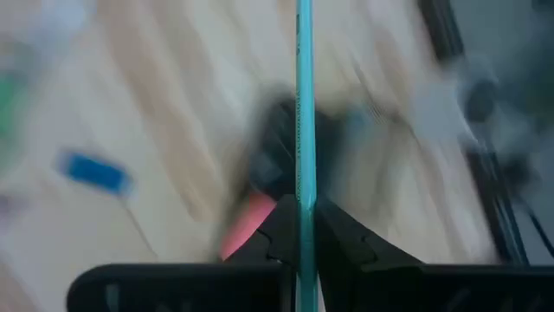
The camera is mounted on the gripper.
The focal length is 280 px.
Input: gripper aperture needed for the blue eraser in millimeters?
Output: about 23mm
